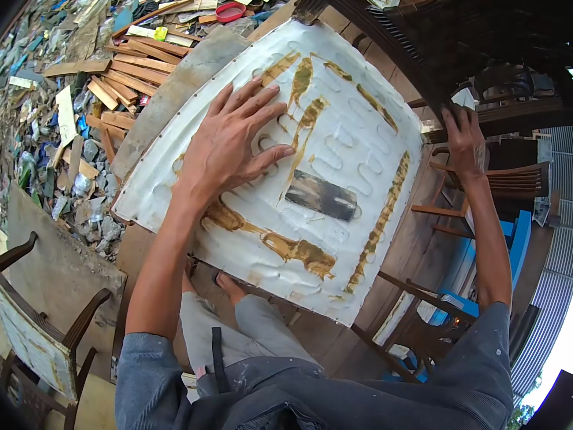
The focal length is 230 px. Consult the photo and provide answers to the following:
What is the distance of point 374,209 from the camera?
0.38m

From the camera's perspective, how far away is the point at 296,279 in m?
0.36

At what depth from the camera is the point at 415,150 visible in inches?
16.30

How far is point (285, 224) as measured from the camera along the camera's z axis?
12.83 inches

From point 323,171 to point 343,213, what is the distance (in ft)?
0.24

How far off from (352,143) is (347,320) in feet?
1.12

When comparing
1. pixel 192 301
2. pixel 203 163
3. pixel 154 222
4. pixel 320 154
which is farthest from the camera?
pixel 192 301

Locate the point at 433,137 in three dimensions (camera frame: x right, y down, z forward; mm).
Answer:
(328, -174, 407)

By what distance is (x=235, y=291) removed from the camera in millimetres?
888

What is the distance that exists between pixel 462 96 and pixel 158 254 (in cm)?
187.8

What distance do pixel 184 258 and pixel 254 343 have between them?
427mm

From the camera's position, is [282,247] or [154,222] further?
[282,247]

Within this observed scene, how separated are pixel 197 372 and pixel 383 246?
20.77 inches

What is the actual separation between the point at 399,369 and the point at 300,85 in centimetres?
128.4

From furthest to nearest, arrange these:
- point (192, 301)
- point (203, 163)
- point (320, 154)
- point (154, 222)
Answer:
point (192, 301) → point (320, 154) → point (154, 222) → point (203, 163)

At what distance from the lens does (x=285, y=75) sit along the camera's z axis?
0.30 meters

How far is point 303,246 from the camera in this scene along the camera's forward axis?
34.5cm

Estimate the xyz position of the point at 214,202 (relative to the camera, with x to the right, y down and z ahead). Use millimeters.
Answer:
(-96, -16, 293)

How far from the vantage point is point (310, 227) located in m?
0.34

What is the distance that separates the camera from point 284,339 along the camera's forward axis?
57.2cm

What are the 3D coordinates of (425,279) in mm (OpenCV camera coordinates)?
(1394, 671, 1902)

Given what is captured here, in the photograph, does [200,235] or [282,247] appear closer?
[200,235]
